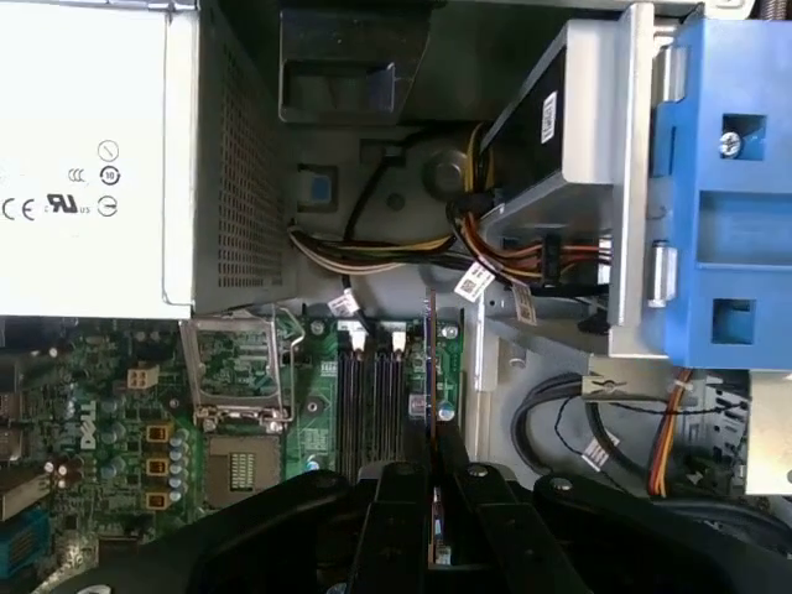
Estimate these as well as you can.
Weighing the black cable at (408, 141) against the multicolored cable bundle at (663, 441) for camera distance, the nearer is the multicolored cable bundle.
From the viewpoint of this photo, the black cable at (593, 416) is 25.9 centimeters away.
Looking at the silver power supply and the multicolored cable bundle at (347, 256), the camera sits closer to the silver power supply.
